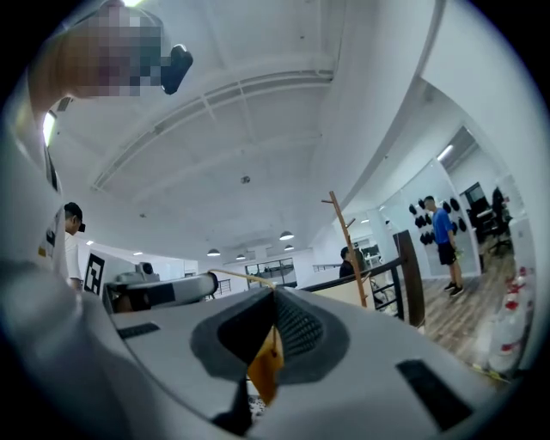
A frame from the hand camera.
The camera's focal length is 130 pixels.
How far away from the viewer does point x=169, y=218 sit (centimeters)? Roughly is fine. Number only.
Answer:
396
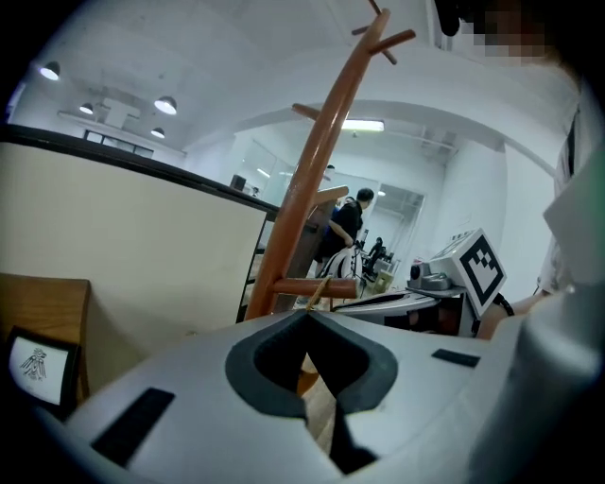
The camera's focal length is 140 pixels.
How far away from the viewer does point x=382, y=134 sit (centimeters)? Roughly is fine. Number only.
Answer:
242
